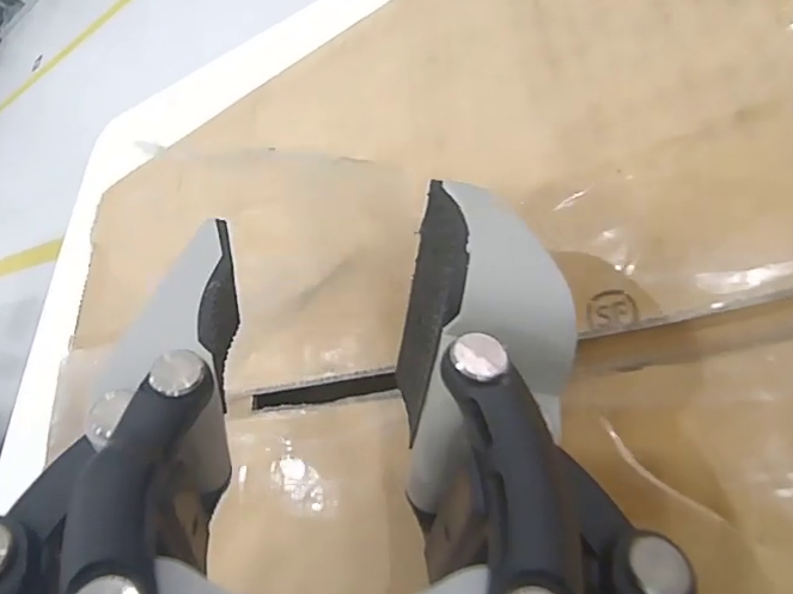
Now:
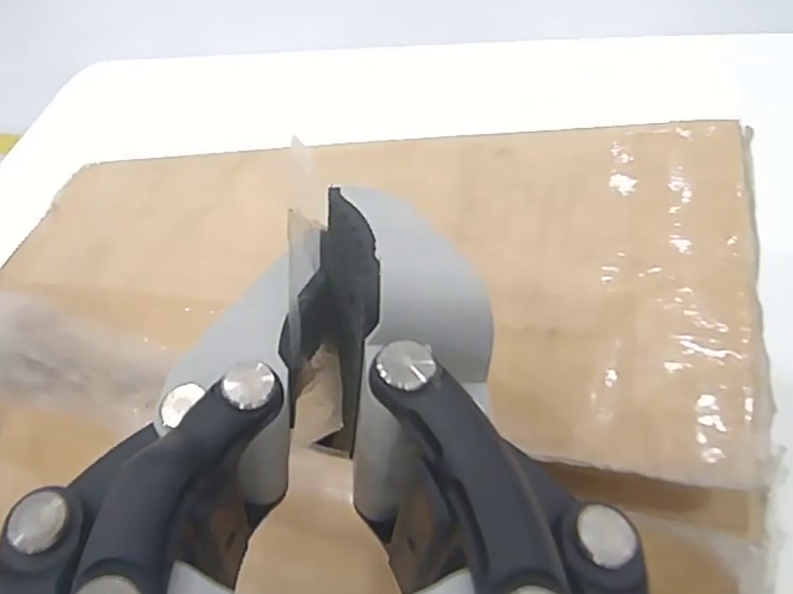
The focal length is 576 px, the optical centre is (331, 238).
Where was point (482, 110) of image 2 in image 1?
out of view
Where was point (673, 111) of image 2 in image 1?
out of view
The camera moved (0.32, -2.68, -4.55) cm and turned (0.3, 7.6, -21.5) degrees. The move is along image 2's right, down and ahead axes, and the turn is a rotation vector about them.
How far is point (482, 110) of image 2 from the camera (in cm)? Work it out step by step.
Same point in image 1: out of view, so can't triangulate
Estimated depth ≈ 44.1 cm
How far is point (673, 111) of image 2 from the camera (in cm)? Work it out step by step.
Same point in image 1: out of view, so can't triangulate
Estimated depth ≈ 36.7 cm
